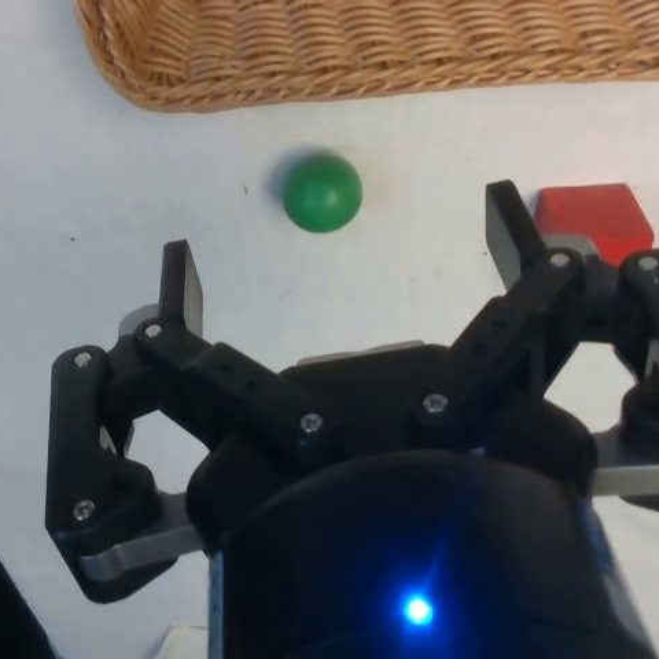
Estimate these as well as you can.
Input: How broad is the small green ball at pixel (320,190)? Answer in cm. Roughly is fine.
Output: 4 cm
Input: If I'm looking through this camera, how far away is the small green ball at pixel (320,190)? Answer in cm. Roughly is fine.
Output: 44 cm
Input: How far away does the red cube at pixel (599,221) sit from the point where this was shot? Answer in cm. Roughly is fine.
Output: 46 cm
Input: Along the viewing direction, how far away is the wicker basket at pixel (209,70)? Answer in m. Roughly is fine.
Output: 0.38 m
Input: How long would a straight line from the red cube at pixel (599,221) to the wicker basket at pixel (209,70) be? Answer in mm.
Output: 230 mm
